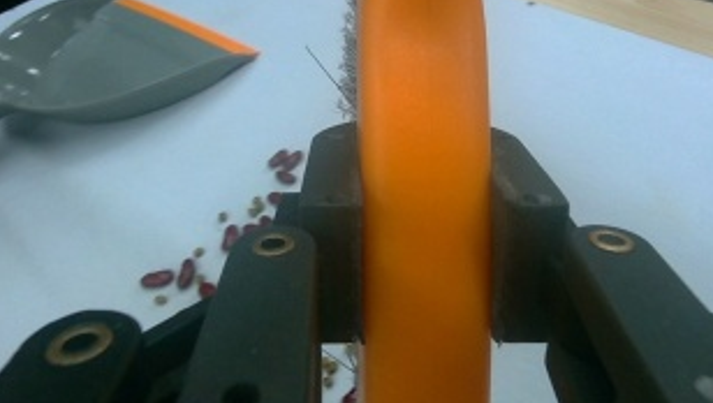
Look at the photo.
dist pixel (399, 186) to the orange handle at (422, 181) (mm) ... 3
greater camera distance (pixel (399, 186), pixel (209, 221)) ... pixel (209, 221)
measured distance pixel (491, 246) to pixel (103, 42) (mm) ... 425
